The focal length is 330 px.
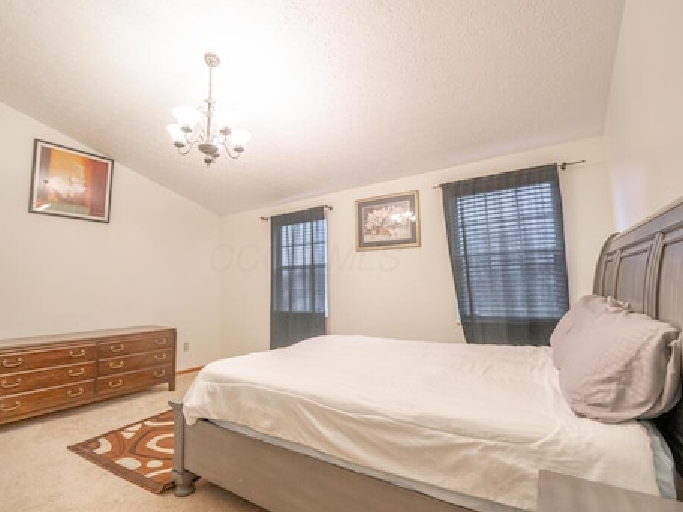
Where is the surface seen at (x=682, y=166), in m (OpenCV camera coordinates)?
(1.20, -0.32, 1.35)

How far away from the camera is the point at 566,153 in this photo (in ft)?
9.51

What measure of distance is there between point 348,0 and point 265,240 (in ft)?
9.90

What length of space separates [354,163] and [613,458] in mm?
2849

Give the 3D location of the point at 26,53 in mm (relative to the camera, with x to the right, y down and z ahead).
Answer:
(-2372, -1519, 2215)

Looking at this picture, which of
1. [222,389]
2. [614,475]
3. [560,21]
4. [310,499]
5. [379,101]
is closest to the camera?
[614,475]

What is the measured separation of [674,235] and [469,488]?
0.98m

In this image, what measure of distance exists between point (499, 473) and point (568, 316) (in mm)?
1211

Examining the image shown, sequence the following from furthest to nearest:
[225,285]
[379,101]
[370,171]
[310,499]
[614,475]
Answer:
[225,285], [370,171], [379,101], [310,499], [614,475]

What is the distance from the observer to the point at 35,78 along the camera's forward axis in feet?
7.95

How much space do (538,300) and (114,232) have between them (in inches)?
165

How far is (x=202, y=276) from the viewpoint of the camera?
444cm

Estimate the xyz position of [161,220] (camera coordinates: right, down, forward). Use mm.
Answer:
(-2313, -443, 3949)

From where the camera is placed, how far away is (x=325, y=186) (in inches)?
150

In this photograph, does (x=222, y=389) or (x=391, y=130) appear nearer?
(x=222, y=389)

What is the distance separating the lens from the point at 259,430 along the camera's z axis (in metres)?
1.47

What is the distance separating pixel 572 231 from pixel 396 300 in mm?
1553

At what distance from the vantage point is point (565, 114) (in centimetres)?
257

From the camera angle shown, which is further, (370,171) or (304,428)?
(370,171)

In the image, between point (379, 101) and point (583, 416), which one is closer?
point (583, 416)

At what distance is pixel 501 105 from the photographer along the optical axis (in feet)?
8.24

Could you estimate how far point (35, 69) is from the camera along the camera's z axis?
7.70 ft

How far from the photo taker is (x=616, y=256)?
6.20 ft
